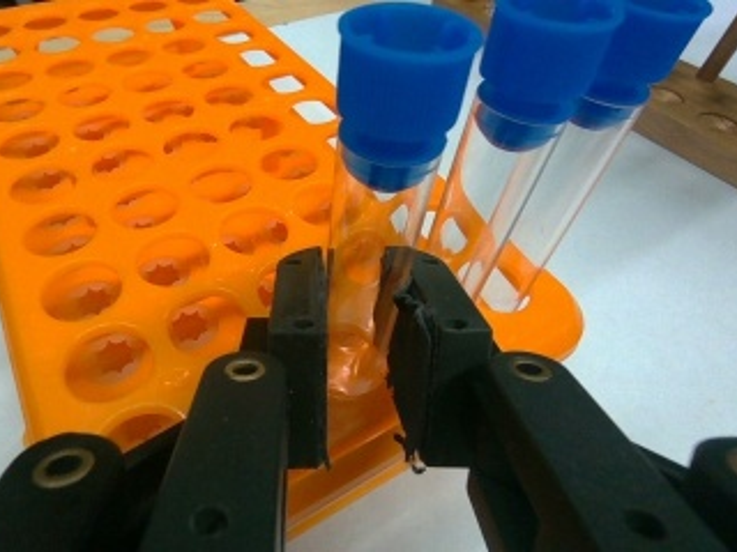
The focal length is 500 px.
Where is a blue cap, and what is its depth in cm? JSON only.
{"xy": [411, 42], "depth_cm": 6.1}
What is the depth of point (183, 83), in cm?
18.3
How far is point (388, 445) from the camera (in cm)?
9.0
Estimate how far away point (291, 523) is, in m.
0.086
